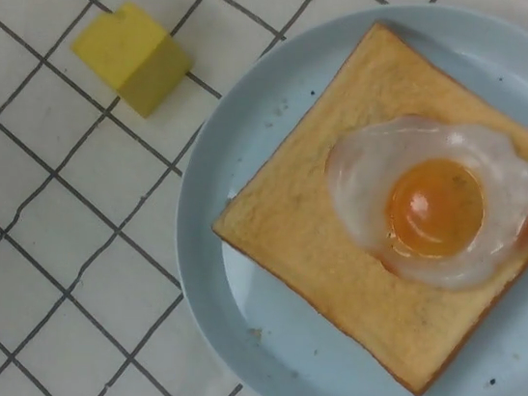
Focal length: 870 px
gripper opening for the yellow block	47 mm
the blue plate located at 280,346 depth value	381 mm
